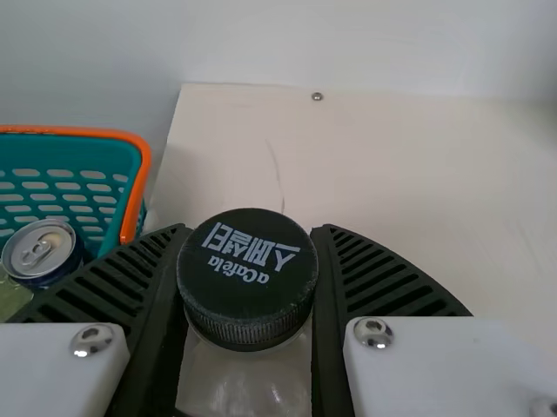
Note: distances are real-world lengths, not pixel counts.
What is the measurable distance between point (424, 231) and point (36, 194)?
0.403m

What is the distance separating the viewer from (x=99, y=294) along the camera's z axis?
3.45 inches

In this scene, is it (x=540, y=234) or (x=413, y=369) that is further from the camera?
(x=540, y=234)

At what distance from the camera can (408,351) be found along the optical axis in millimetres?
64

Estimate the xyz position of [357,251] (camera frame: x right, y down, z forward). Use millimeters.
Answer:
(24, 15, 105)

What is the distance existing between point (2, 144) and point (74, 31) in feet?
0.522

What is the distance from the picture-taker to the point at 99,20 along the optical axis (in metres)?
0.374

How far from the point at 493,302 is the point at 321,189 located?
17.7cm

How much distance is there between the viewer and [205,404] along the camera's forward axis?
0.728 ft

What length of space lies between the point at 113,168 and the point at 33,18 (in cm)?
20.9

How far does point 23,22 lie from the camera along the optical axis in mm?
377

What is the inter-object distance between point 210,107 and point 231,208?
150 millimetres

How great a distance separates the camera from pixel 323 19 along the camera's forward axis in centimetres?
36.9

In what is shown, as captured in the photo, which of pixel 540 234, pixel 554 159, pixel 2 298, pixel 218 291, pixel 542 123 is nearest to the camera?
pixel 218 291

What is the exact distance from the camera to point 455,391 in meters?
0.056

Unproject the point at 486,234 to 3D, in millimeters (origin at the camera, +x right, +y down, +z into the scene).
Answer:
(197, 30, 320)

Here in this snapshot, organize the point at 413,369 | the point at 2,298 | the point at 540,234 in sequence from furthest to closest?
the point at 2,298 > the point at 540,234 > the point at 413,369

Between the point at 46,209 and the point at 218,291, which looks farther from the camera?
the point at 46,209

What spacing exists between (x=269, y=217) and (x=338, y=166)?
0.864 feet

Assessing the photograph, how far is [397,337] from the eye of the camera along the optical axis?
0.067 meters

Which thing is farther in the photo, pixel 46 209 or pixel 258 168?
pixel 46 209

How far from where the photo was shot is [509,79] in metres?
0.419

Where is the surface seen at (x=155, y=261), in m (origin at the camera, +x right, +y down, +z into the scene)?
(-0.037, 0.018, 0.101)
